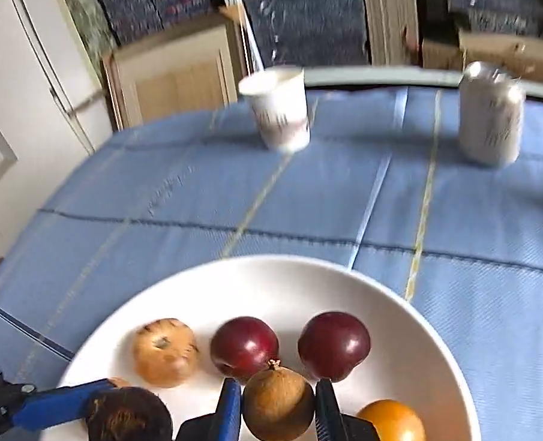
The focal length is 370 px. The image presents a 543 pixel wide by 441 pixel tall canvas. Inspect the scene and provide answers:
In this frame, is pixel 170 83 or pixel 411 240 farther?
pixel 170 83

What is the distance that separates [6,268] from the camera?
412 millimetres

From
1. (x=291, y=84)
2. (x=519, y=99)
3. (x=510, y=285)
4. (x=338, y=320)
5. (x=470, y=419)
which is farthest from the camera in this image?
(x=291, y=84)

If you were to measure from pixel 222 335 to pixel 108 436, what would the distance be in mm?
86

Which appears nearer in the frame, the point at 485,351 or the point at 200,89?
the point at 485,351

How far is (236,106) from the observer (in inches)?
21.55

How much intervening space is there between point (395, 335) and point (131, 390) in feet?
0.461

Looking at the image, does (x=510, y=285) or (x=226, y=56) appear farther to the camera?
(x=226, y=56)

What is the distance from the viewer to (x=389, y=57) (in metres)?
1.111

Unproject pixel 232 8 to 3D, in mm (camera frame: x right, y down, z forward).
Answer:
(-128, -714, 1078)

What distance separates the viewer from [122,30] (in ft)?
4.532

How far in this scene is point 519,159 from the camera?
1.044 ft

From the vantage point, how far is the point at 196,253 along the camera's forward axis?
0.327 meters

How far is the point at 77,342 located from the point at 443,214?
0.336 meters

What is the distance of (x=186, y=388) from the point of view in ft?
0.701

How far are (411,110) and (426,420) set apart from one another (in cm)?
37.2

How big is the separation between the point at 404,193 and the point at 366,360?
173 millimetres

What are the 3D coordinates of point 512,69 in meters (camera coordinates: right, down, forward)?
(0.723, -0.510, 0.901)

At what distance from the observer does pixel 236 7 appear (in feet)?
3.531

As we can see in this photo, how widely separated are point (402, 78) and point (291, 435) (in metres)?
1.214

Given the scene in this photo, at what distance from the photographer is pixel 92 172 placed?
54.3 cm

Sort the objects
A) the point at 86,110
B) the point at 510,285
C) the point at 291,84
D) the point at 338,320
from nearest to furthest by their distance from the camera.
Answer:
the point at 338,320 → the point at 510,285 → the point at 291,84 → the point at 86,110

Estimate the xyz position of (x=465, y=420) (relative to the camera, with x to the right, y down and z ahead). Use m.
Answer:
(0.091, 0.088, 0.135)
